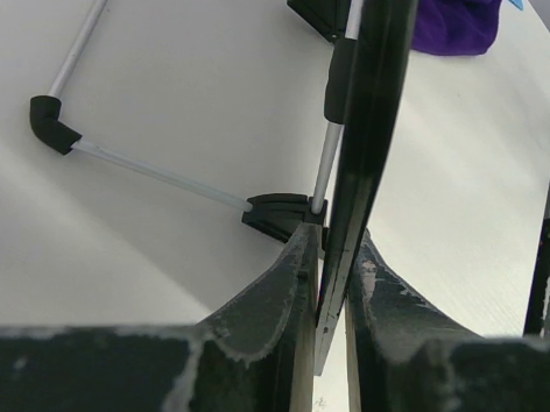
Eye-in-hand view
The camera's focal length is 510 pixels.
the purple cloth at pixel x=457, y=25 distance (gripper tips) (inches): 14.6
